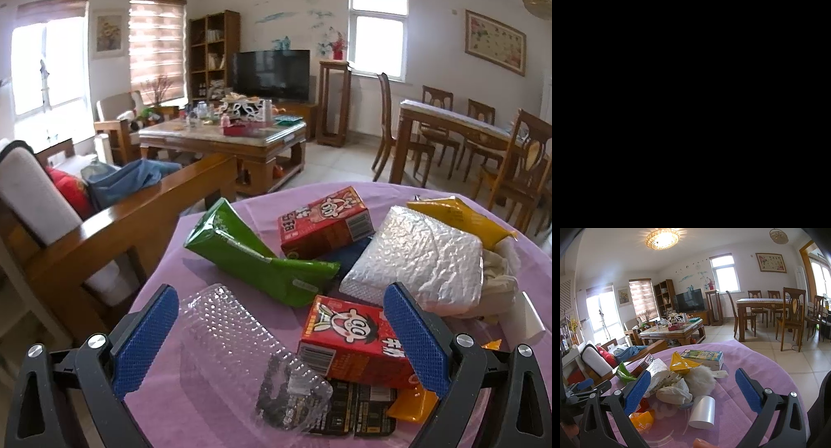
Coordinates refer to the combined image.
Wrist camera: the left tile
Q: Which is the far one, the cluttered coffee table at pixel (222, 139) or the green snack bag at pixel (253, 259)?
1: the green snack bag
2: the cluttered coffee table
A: 2
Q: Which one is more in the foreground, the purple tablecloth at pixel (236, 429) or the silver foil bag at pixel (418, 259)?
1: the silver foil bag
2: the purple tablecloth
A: 2
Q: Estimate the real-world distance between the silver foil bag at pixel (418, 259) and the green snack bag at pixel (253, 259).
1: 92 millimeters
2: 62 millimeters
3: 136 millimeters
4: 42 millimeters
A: 3
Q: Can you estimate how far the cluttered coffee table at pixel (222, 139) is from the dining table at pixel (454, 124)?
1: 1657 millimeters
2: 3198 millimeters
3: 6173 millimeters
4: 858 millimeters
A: 1
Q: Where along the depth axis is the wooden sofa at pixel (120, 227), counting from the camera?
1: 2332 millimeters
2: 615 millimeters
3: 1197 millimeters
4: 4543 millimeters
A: 2
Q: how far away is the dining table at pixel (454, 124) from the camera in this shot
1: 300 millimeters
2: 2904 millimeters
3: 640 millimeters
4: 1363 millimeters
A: 4
